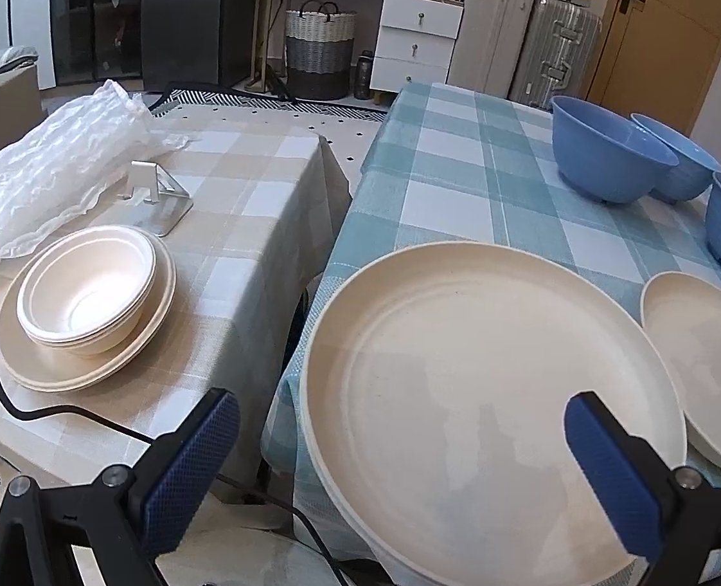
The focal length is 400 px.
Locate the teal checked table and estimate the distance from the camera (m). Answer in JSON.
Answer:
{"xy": [476, 176], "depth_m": 0.469}

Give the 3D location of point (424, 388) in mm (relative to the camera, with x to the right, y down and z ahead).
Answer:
(35, 53, 214)

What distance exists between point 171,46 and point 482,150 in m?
2.26

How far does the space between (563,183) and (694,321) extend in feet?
0.97

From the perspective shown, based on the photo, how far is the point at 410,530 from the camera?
153mm

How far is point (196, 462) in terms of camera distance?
8.4 centimetres

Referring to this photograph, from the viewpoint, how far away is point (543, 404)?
0.696ft

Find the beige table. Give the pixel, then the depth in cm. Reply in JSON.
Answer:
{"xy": [244, 234], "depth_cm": 50.9}

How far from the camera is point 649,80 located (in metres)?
1.95

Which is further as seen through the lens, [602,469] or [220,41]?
[220,41]

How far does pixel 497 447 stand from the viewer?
0.19 meters

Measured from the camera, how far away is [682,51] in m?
1.70

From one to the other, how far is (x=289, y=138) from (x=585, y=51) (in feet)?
6.41

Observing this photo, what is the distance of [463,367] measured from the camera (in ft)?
0.74

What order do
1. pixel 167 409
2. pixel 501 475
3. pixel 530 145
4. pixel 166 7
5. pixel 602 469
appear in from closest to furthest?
pixel 602 469 → pixel 501 475 → pixel 167 409 → pixel 530 145 → pixel 166 7

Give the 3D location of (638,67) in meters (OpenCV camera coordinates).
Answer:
(1.917, -1.590, 1.911)

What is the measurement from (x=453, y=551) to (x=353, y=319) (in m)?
0.14

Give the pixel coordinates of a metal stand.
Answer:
(159, 196)

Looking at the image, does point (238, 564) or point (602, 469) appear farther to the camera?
point (238, 564)

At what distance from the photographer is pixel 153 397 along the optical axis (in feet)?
1.07
